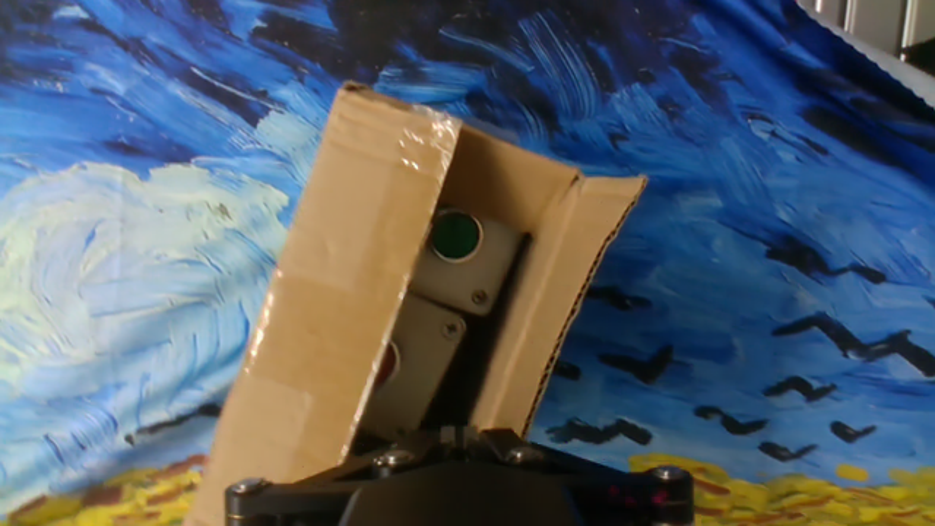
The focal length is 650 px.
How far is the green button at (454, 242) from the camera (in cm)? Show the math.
Real size: about 2.7 cm
Opposite edges: (449, 261), (463, 212)
Size in pixels = sqrt((463 - 449)^2 + (261 - 212)^2) = 51 px
Distance from the camera = focal length * real size / size in pixels = 650 * 2.7 / 51 = 34.4 cm
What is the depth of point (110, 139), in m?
0.40
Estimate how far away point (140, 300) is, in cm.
40.8
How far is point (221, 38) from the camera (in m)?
0.40
